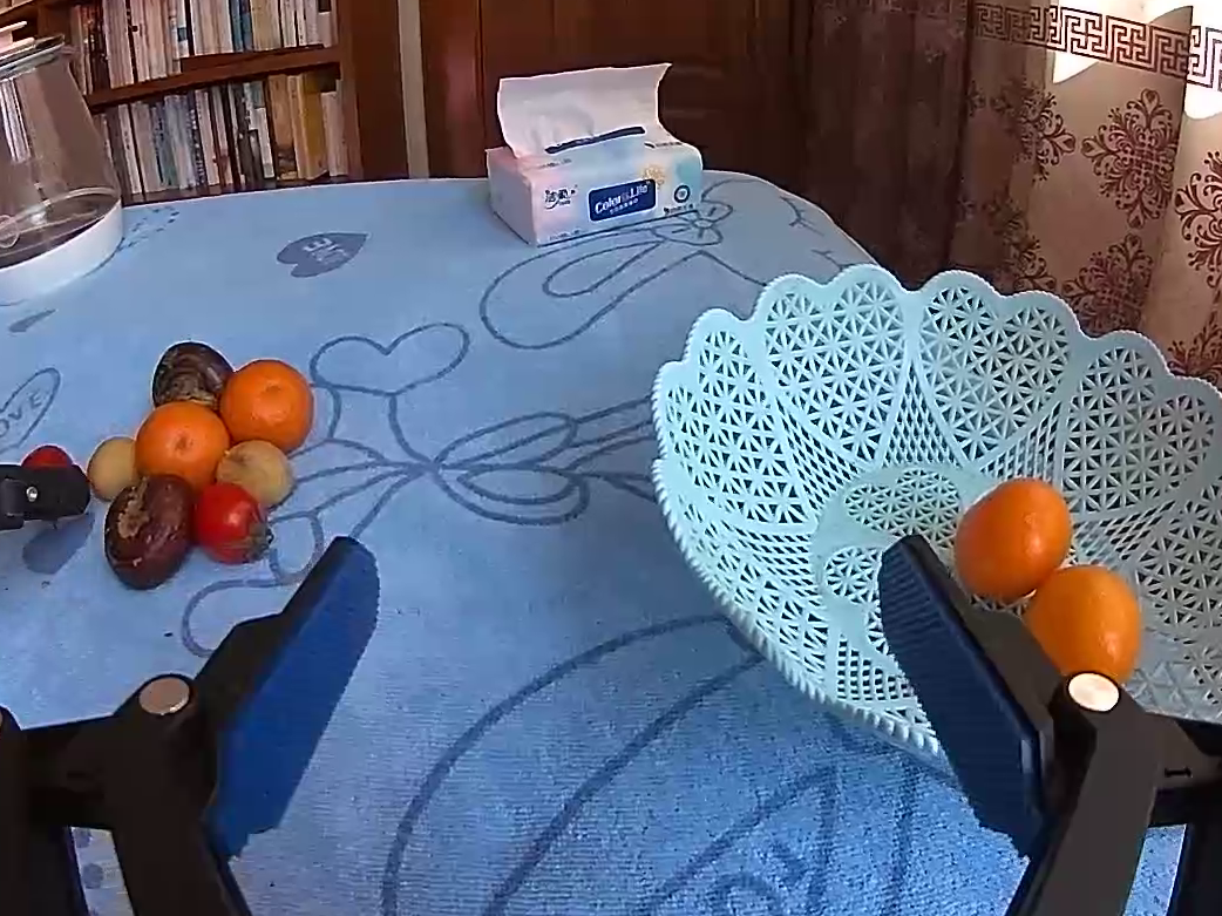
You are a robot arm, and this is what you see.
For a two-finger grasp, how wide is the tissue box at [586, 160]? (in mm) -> 138
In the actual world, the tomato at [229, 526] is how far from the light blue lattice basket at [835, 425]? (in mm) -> 218
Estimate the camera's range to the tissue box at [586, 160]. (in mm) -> 449
